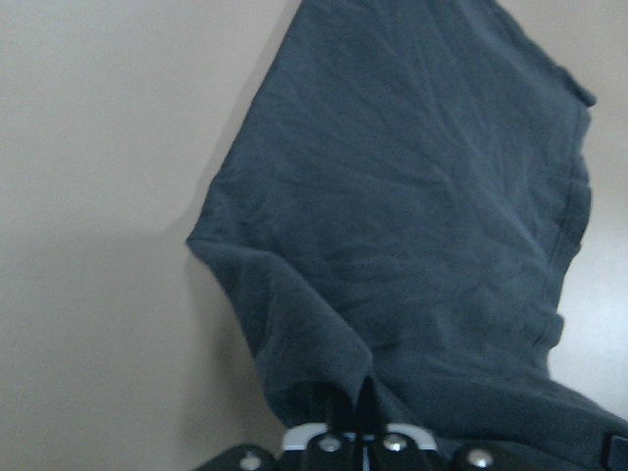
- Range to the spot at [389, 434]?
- The depth is 10.8 centimetres.
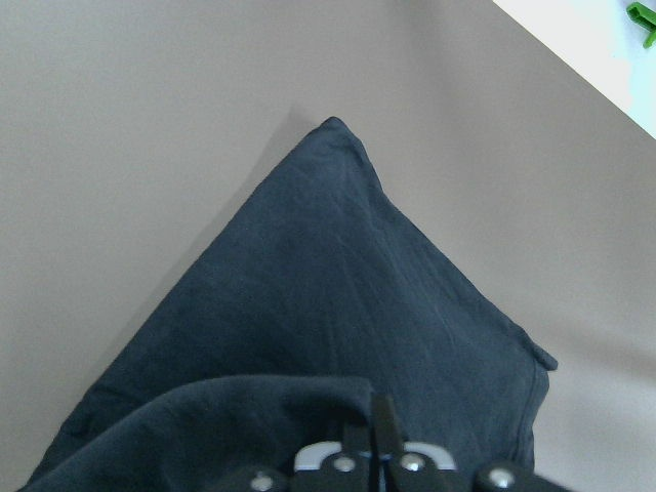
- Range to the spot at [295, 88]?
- The depth is 37.5 centimetres.
